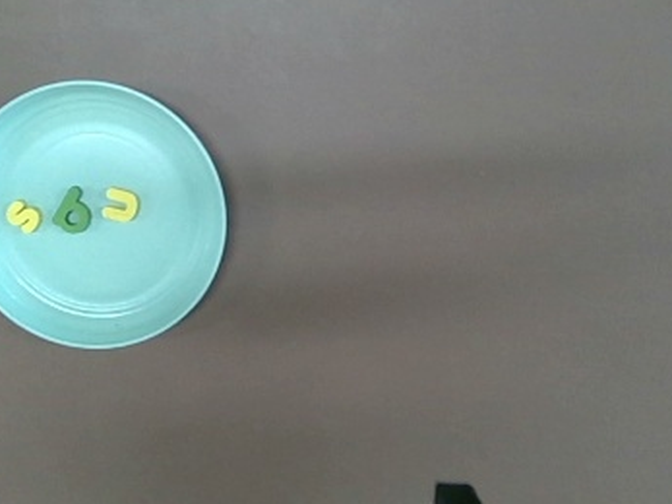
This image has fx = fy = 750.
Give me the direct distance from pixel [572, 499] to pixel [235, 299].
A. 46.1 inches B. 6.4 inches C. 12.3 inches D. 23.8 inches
C. 12.3 inches
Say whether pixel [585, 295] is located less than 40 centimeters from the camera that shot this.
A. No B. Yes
A. No
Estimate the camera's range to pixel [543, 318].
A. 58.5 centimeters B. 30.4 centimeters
A. 58.5 centimeters
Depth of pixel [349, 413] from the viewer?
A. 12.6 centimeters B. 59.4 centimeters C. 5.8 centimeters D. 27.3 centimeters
B. 59.4 centimeters
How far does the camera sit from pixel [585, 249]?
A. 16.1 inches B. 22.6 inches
B. 22.6 inches
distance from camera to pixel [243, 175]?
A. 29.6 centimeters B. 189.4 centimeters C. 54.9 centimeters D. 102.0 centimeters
C. 54.9 centimeters
